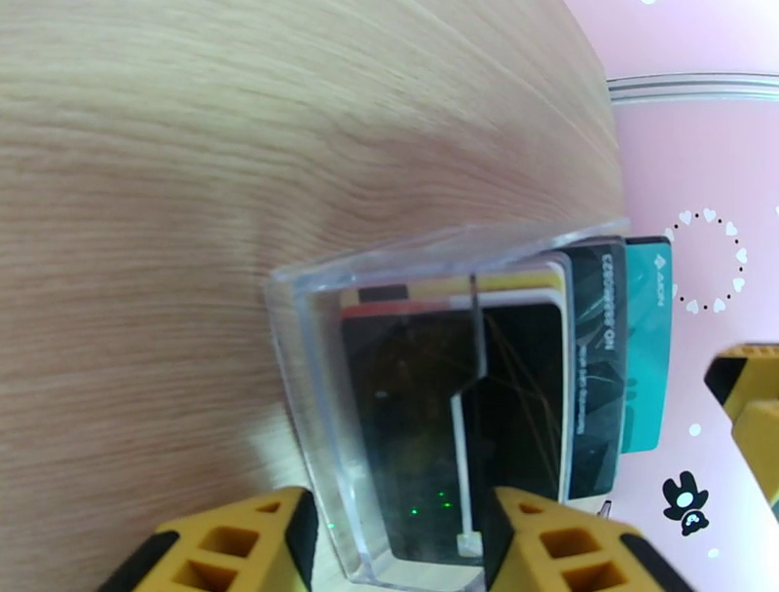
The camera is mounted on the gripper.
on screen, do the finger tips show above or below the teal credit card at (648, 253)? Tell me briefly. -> The finger tips appear below the teal credit card at (648, 253) in the picture.
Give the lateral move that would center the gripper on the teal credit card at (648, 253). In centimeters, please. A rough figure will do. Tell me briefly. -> From here, 8 centimetres right.
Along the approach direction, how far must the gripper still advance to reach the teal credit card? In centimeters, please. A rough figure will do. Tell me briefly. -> Roughly 5 centimetres ahead of the tips.
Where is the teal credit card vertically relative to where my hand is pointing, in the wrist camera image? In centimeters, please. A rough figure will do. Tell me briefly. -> Should be 5 centimetres up.
